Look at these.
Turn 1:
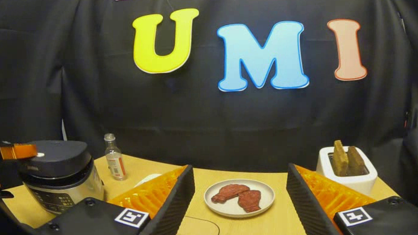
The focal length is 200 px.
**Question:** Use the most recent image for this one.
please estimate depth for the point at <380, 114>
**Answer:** About 23.6 inches.

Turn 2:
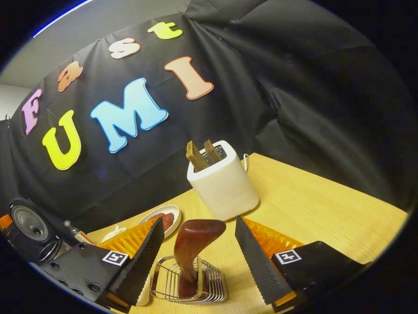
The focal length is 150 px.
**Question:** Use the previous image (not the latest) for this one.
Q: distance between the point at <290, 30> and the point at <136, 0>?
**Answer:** About 30.0 inches.

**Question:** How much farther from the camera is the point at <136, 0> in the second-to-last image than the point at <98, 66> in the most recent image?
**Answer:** 8.2 inches.

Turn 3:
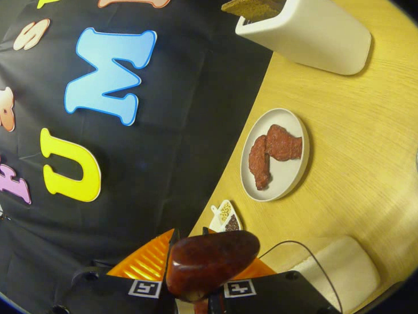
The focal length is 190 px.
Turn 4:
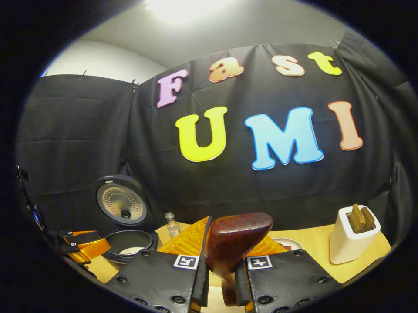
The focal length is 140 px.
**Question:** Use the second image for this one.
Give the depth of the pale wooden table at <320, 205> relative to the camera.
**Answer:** About 9.6 inches.

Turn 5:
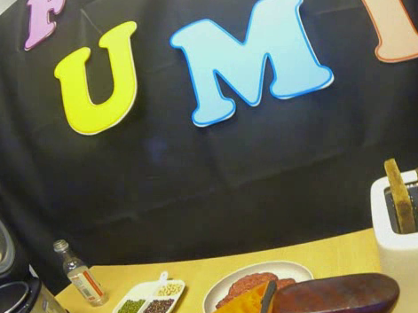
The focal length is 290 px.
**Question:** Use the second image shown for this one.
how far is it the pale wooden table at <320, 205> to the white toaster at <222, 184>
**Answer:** About 9.1 inches.

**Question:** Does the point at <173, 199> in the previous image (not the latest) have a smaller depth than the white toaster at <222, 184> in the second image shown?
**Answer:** No.

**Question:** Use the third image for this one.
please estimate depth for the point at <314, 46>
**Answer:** About 6.7 inches.

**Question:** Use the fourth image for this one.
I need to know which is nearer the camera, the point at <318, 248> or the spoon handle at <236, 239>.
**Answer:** The spoon handle at <236, 239>.

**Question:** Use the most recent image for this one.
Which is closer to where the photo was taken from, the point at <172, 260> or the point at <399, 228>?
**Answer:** The point at <399, 228>.

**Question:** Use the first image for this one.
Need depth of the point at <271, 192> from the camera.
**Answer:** About 20.5 inches.

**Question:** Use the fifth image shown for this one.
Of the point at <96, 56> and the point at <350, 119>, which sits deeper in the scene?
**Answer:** The point at <96, 56>.

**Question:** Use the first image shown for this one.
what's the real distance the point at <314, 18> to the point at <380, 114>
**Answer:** About 22.3 inches.

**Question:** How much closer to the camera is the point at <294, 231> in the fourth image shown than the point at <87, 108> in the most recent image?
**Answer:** 11.7 inches.

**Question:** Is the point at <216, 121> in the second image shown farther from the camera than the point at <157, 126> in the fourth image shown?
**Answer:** No.

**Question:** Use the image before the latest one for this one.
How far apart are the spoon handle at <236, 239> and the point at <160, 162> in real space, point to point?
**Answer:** About 34.9 inches.

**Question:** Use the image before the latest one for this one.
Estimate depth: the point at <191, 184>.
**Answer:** About 30.8 inches.

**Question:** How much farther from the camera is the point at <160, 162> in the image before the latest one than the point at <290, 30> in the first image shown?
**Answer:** 8.6 inches.

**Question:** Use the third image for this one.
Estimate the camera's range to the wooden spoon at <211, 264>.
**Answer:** About 2.0 inches.

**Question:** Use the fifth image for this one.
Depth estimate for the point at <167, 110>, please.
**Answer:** About 28.5 inches.

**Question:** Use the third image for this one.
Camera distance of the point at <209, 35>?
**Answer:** About 18.7 inches.

